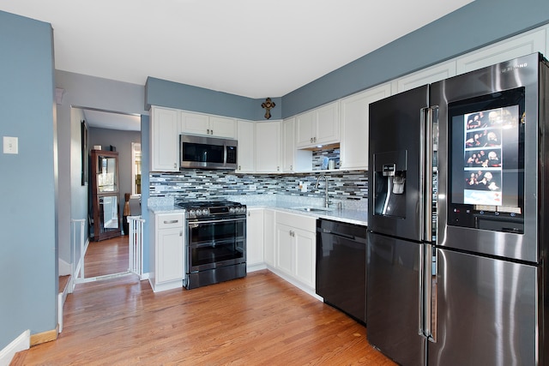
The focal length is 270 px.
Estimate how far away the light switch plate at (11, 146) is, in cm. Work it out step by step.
Endpoints: (10, 136), (10, 154)
Real size ≈ 12.4 cm
Size in pixels = 154 - 136 = 18 px
Distance from the camera = focal length · real size / size in pixels = 270 · 12.4 / 18 = 186.0 cm
